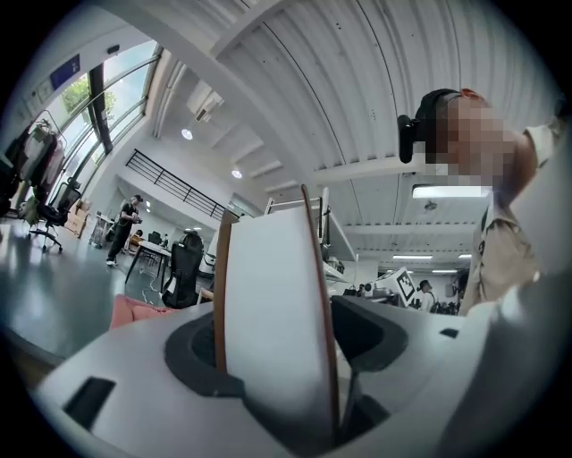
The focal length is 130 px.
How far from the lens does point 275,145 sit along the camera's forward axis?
4.913 ft

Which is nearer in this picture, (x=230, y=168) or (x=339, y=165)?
(x=339, y=165)

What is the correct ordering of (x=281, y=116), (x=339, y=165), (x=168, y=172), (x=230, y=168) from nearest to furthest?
(x=281, y=116) < (x=339, y=165) < (x=168, y=172) < (x=230, y=168)

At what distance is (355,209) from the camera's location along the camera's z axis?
8.929 feet

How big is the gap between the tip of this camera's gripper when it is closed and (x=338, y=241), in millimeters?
1624

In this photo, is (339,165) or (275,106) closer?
(275,106)

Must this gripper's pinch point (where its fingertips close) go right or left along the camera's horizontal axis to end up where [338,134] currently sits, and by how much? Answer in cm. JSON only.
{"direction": "right", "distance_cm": 60.7}

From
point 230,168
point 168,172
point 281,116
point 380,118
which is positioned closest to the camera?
point 380,118

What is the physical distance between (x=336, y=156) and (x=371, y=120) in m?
0.670

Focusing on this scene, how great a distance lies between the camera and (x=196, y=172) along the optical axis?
222.91 inches

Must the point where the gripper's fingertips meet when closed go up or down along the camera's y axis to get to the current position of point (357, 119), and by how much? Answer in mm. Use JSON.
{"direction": "up", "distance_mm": 1270}

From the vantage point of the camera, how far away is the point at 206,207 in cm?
627.6

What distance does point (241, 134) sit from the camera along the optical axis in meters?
4.754

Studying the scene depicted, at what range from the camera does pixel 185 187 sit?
17.697 feet

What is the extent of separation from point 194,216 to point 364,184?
7.032 meters

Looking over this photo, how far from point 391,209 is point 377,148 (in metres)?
1.513

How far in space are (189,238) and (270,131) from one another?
1.483m

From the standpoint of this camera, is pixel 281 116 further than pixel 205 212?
No

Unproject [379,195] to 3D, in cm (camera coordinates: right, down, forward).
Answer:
(164.5, -61.0, 211.6)

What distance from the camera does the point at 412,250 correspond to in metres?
3.672

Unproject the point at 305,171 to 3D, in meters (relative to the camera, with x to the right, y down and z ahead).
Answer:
(0.248, -0.830, 1.829)

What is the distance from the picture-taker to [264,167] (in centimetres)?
643.7

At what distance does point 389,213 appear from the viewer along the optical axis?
8.069 feet

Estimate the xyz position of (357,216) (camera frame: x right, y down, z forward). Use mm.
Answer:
(1604, -308, 2917)

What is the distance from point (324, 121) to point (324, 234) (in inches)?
52.94

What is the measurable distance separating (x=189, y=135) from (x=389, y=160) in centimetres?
704.0

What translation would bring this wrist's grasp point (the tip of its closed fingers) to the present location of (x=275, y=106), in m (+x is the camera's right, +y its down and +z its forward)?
(-0.148, -1.466, 1.123)
